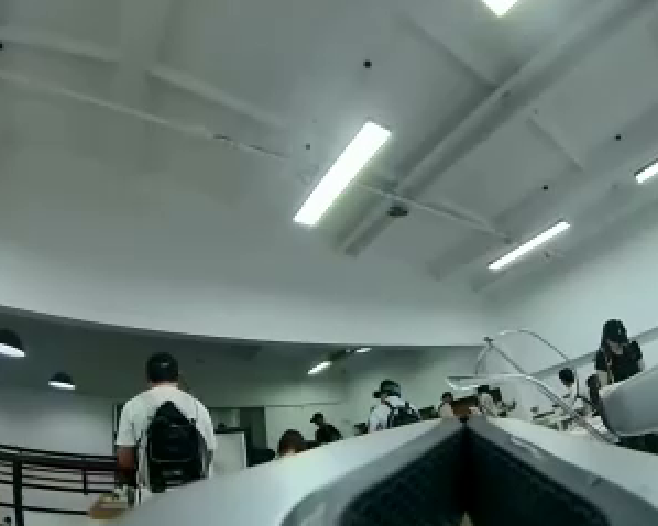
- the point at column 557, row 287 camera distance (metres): 4.426
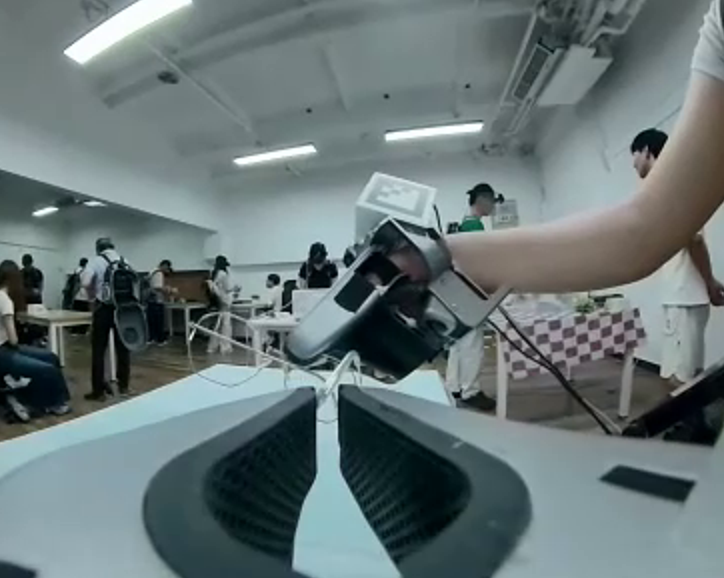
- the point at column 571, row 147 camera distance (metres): 3.615
